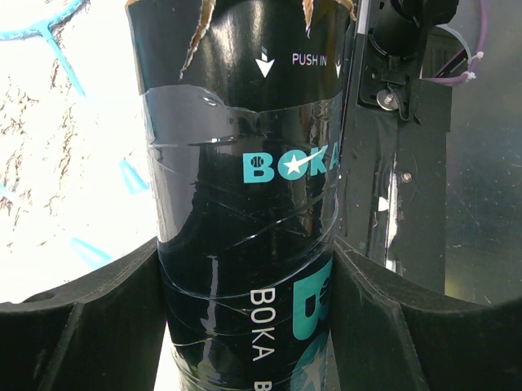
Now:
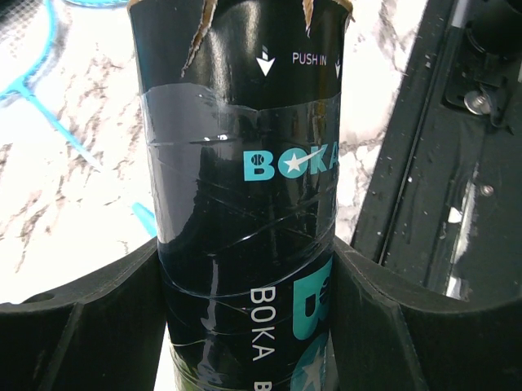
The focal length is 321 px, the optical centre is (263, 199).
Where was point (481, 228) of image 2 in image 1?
[406, 212]
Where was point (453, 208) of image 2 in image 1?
[380, 198]
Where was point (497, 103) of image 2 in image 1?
[403, 98]
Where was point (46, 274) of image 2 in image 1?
out of view
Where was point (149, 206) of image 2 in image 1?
[89, 239]
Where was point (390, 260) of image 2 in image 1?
hidden
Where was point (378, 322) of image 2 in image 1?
on the gripper
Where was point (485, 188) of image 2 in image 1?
[405, 175]
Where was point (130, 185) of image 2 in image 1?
[66, 220]
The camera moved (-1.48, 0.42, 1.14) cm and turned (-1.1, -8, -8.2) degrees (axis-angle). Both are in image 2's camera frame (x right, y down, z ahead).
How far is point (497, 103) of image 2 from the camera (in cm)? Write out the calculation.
Match in image 1: (403, 98)
Lens distortion: small
Without the rotation = (403, 98) rotated by (1.1, 8, 8.2) degrees = (476, 109)
Disparity in x = 476 - 497 = -21 px
Pixels from centre = 476 - 263 = 213 px
Depth = (focal length * move right - pixels from centre * move ahead) / disparity = (321 * (-1.48) - 213 * 1.14) / (-21) = (-475.08 - 242.82) / (-21) = -717.9 / (-21) = 34.2 cm
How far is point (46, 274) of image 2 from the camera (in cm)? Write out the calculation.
Match in image 1: out of view, so can't triangulate
Depth by eye ≈ 30.8 cm
